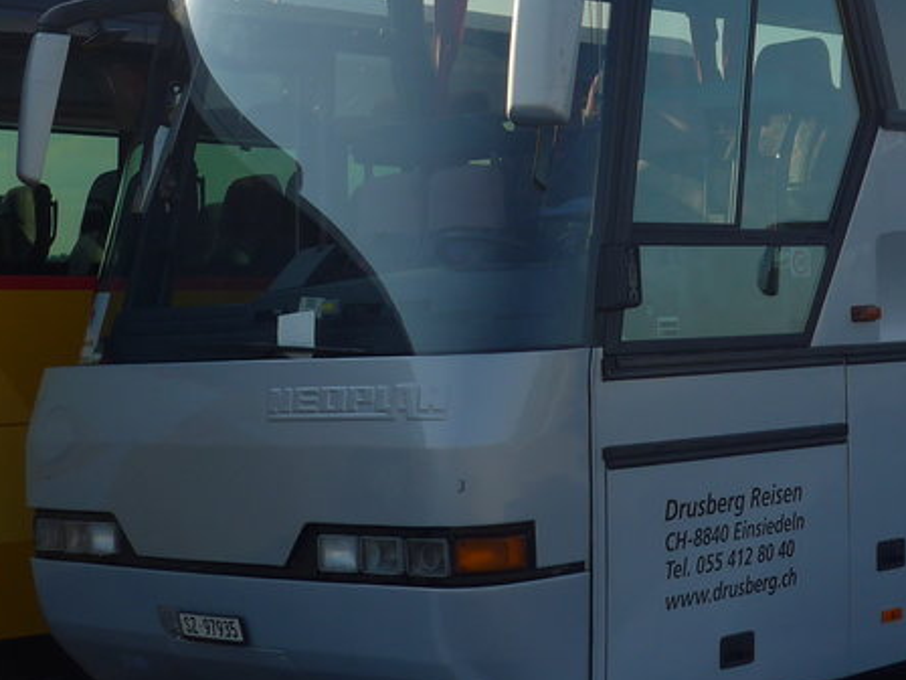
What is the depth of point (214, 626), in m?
6.617
